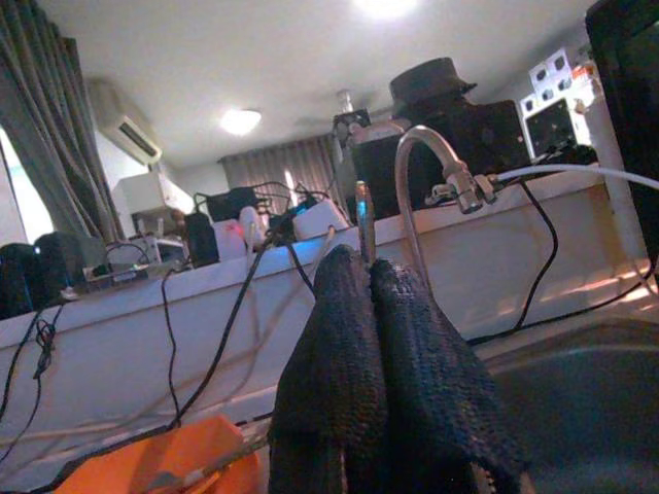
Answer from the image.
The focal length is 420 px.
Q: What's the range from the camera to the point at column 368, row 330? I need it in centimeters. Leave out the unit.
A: 6.8
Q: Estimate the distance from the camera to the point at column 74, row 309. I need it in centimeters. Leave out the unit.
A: 53.9
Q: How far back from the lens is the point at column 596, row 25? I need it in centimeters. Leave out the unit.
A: 50.1
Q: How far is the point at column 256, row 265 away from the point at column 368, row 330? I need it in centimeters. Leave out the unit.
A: 50.8
